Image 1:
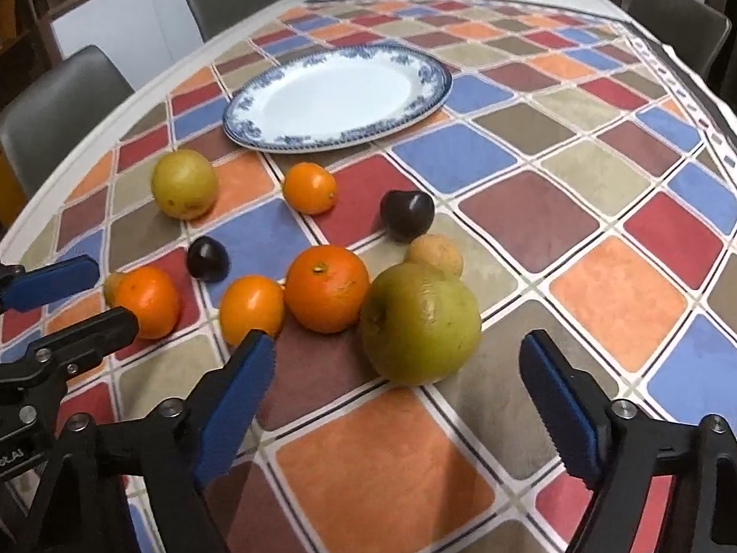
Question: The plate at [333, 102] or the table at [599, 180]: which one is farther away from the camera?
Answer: plate

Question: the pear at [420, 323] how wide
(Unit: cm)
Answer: 4.7

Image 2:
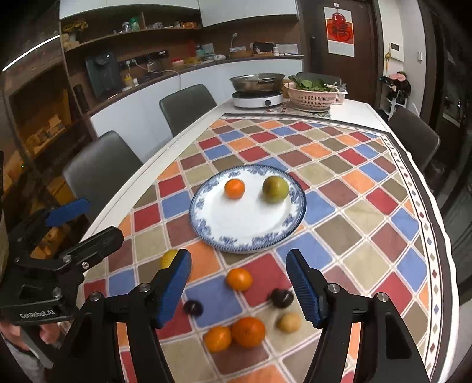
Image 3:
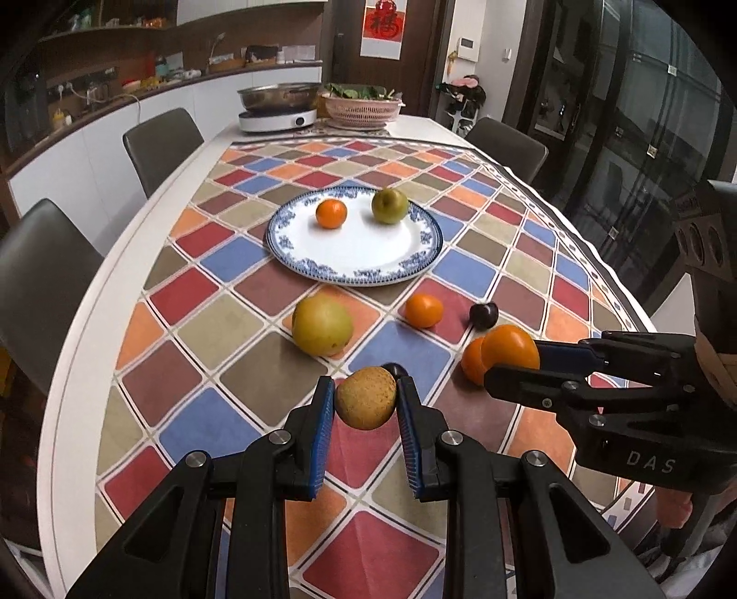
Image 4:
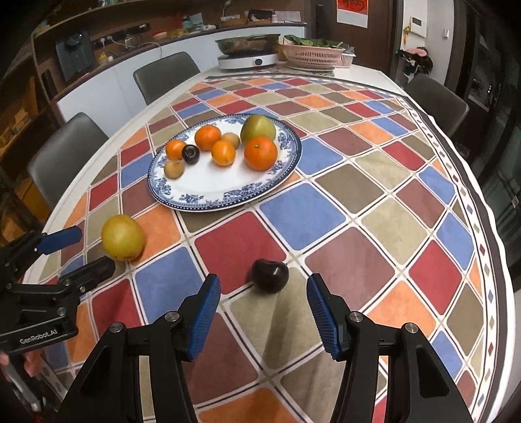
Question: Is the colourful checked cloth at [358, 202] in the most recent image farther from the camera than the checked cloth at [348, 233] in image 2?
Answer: no

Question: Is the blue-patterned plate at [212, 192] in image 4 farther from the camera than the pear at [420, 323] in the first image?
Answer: yes

